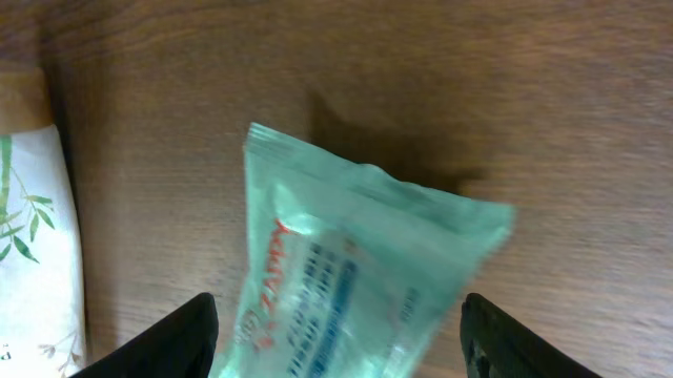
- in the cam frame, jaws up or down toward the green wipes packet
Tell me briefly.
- Looks like up.
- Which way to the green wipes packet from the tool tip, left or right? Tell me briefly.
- Right for the green wipes packet.
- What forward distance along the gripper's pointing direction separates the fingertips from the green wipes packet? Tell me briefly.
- 0.3 inches more.
